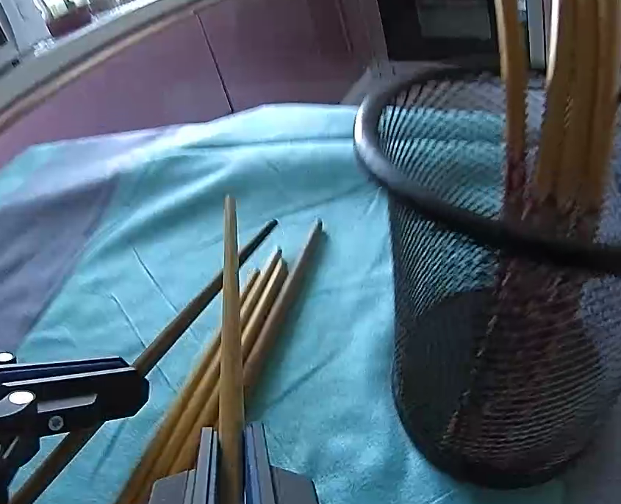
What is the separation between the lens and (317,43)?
5.424 feet

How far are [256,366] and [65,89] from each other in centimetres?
71.2

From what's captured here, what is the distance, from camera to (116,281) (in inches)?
8.78

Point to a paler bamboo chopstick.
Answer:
(229, 336)

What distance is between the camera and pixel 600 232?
0.100 m

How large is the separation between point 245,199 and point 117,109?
0.667 meters

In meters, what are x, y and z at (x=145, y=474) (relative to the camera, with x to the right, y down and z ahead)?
(-0.054, 0.074, 0.131)

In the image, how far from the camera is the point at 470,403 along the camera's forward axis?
0.105 meters

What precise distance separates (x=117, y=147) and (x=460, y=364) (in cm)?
36.3

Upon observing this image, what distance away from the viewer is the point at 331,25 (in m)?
1.794

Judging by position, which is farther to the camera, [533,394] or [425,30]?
[425,30]

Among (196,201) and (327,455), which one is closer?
(327,455)

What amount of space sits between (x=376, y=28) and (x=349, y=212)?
2209 millimetres

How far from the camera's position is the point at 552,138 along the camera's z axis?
0.104 metres

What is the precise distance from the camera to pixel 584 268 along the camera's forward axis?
0.195 ft

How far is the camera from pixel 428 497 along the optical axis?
120 millimetres

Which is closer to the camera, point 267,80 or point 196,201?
point 196,201

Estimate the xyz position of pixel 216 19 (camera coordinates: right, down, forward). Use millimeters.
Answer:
(-210, -610, 1045)
